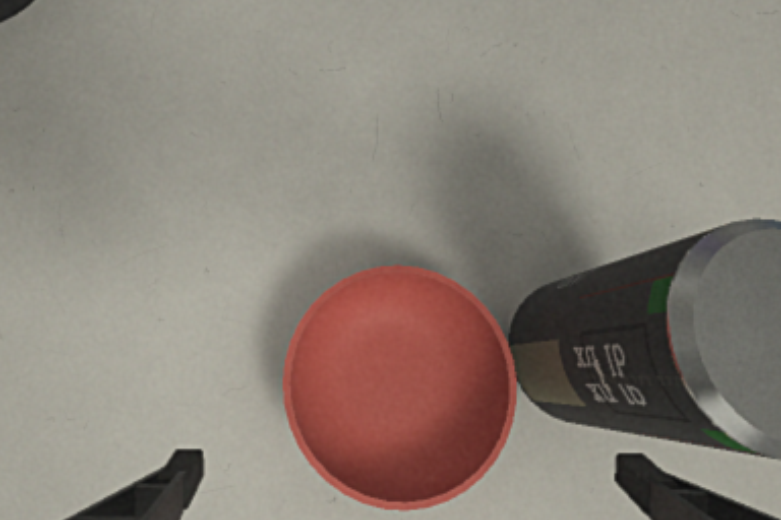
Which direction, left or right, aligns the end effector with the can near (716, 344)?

Right

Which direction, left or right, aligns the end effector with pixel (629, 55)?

Right

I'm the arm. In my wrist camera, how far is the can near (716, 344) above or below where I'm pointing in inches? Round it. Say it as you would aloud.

Up by one inch

